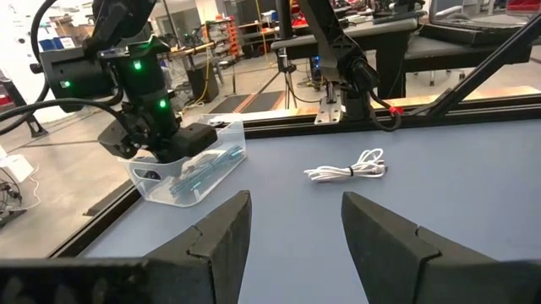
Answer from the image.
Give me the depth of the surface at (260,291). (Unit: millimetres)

Its depth is about 269 mm.

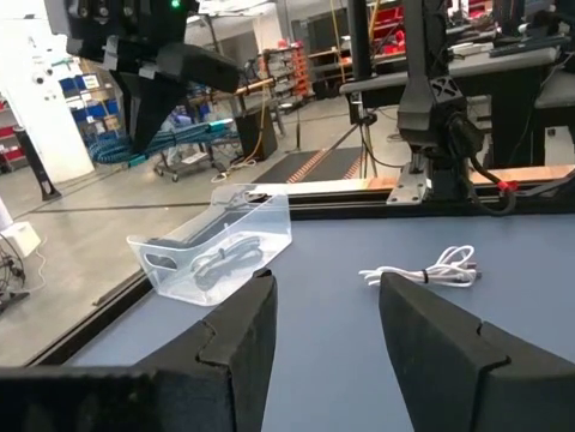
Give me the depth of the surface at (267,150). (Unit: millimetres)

Its depth is about 3729 mm.

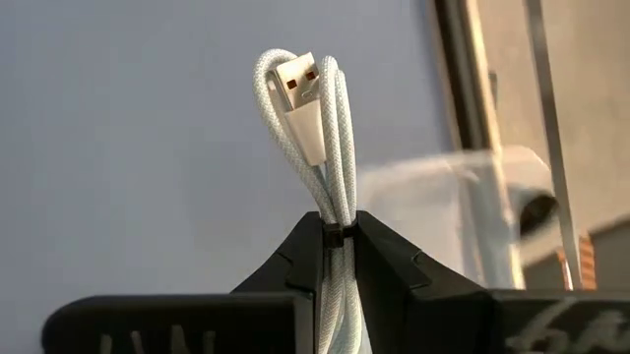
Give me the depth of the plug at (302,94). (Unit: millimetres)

Its depth is about 103 mm.

